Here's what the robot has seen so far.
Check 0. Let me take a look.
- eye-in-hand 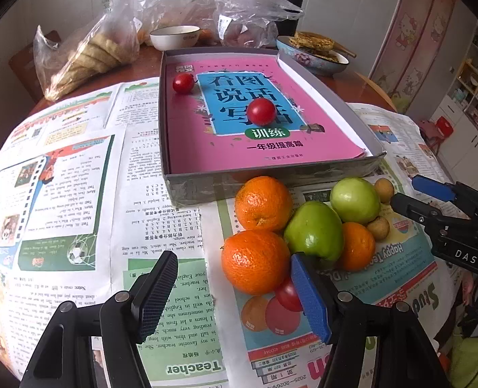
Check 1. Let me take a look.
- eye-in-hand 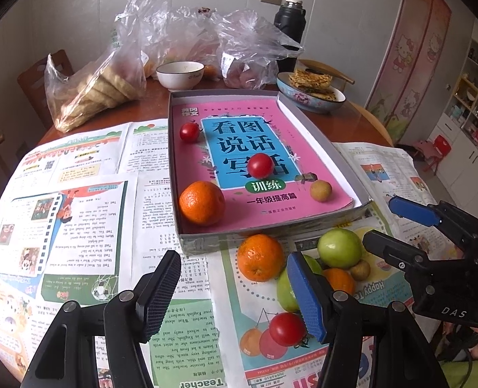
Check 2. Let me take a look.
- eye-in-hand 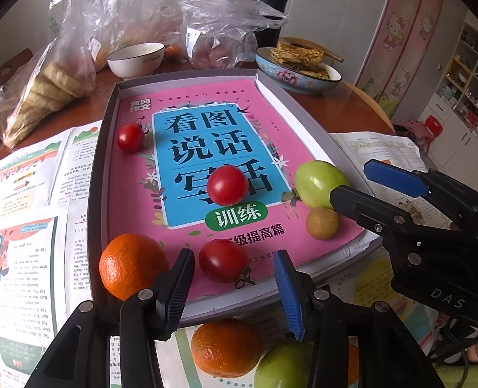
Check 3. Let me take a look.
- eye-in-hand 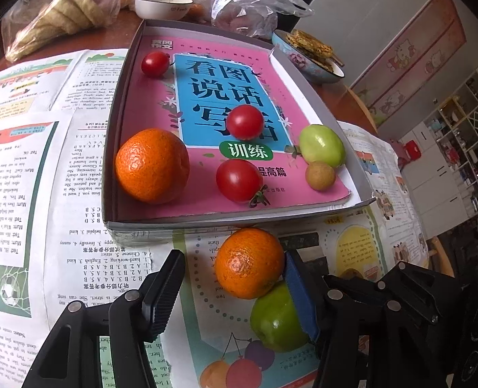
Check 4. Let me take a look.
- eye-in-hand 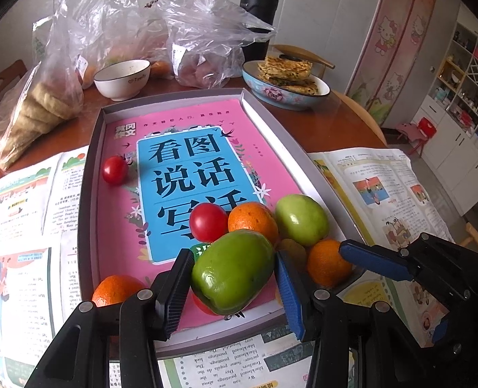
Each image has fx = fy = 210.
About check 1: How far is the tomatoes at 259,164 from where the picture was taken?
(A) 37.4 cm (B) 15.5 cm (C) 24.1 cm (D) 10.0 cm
C
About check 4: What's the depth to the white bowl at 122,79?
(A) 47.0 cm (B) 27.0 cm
B
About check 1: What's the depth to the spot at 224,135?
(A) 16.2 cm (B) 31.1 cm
B
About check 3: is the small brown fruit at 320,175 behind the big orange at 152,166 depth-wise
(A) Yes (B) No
A
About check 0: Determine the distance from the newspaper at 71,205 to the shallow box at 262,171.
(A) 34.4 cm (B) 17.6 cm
B
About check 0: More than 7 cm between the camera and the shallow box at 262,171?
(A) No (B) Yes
B
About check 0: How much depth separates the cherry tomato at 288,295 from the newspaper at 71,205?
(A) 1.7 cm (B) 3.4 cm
B
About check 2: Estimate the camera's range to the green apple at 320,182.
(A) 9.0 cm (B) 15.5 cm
B
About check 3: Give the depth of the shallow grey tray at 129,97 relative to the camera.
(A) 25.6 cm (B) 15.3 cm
B
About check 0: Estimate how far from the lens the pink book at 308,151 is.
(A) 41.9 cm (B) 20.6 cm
B
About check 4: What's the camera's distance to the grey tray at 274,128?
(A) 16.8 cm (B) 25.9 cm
B
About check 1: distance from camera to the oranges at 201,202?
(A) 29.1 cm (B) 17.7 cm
B
